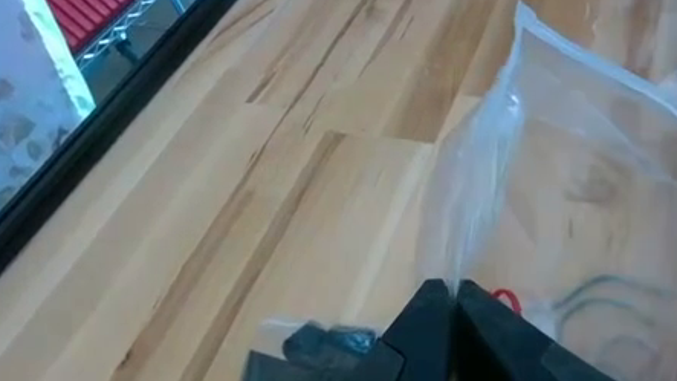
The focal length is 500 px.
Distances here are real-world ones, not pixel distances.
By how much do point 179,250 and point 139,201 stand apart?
0.214 feet

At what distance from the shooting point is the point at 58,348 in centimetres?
32.9

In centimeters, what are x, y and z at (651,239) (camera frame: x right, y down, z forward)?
(18.1, 2.8, 26.5)

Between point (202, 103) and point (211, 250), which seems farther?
point (202, 103)

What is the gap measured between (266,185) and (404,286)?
13.5 centimetres

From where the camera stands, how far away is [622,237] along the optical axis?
0.888 feet

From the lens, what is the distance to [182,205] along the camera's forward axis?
1.246 ft

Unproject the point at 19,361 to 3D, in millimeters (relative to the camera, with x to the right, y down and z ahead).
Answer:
(-202, 110, 331)

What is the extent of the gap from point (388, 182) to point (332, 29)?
0.195m

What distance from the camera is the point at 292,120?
408 mm

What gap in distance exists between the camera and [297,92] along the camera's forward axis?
0.428m

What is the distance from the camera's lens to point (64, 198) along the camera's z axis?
1.365ft

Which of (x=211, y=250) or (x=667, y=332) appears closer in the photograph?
(x=667, y=332)

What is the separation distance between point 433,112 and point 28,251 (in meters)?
0.320

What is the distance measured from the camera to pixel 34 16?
116.0 cm

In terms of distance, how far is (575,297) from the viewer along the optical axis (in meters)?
0.257

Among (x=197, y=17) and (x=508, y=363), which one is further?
(x=197, y=17)
